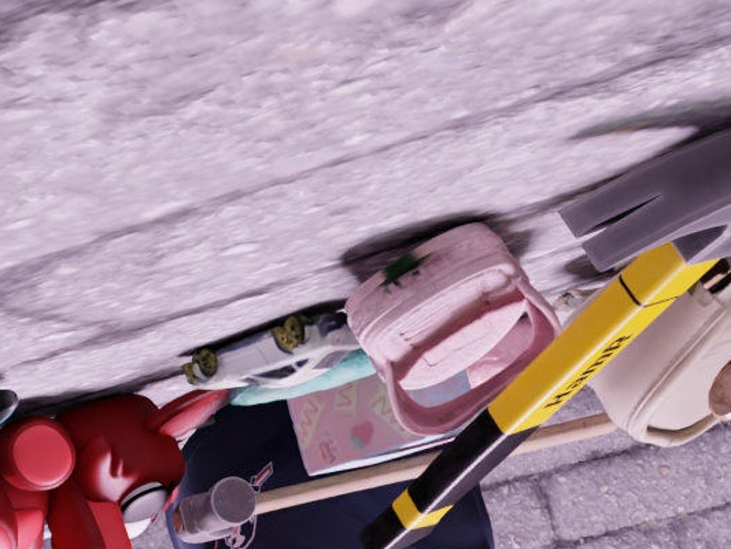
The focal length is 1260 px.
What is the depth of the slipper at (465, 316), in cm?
61.4
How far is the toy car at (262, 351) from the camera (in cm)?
67.3
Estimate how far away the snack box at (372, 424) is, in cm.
85.5
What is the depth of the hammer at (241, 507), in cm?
81.6
